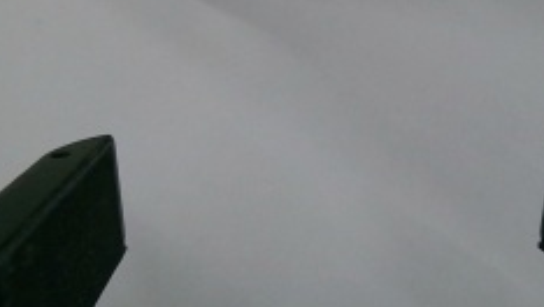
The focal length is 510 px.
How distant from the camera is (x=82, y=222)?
0.080 m

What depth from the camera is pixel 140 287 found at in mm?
139

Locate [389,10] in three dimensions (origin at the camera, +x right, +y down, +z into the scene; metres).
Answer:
(0.061, -0.074, 0.256)

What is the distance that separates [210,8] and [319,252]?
131 mm

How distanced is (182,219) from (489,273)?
0.317 ft

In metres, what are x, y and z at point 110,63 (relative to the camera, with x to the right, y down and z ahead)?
(-0.063, -0.035, 0.197)

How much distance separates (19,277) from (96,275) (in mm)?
22

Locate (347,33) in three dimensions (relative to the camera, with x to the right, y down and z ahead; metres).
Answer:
(0.036, -0.057, 0.236)

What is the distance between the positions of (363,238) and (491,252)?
0.141ft

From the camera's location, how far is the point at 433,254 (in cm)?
16.0

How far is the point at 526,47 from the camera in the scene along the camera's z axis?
0.253 metres

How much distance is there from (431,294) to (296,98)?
0.088 m

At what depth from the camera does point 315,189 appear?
0.170 meters

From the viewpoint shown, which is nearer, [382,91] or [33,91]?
[33,91]

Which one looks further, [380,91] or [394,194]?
[380,91]

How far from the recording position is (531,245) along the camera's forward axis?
16.8 centimetres

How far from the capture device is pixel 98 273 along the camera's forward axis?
0.086 m

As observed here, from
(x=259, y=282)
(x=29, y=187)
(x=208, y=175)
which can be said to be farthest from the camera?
(x=208, y=175)

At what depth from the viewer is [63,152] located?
8.8 cm

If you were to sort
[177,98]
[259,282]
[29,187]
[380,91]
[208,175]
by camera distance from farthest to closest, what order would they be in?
[380,91]
[177,98]
[208,175]
[259,282]
[29,187]

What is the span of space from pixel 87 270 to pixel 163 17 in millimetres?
161

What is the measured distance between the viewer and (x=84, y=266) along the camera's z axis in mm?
81

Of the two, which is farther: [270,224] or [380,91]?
[380,91]
